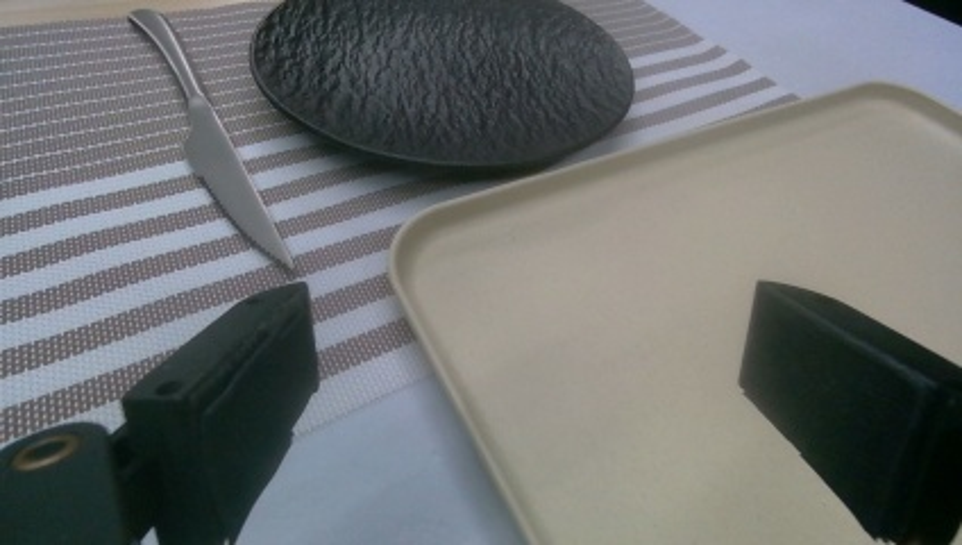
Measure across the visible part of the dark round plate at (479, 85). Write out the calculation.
Physical size ≈ 19.4 cm
Opposite edges: (257, 84), (631, 84)
Apparent size = 631 − 257 = 374 px
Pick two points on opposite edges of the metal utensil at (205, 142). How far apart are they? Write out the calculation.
Physical size ≈ 1.9 cm
Opposite edges: (186, 152), (225, 132)
Apparent size = √((225 − 186)² + (152 − 132)²) = 44 px
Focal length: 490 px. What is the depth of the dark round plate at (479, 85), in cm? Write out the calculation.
Depth = focal length × physical size ÷ apparent size = 490 × 19.4 ÷ 374 = 25.4 cm
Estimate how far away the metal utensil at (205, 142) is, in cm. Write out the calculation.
Depth = focal length × physical size ÷ apparent size = 490 × 1.9 ÷ 44 = 21.2 cm
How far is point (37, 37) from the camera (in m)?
0.270
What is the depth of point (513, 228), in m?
0.218
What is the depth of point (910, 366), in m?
0.065
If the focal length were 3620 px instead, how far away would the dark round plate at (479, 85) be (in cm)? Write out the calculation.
Depth = focal length × physical size ÷ apparent size = 3620 × 19.4 ÷ 374 = 187.8 cm
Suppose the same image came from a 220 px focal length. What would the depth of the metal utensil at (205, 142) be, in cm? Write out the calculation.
Depth = focal length × physical size ÷ apparent size = 220 × 1.9 ÷ 44 = 9.5 cm
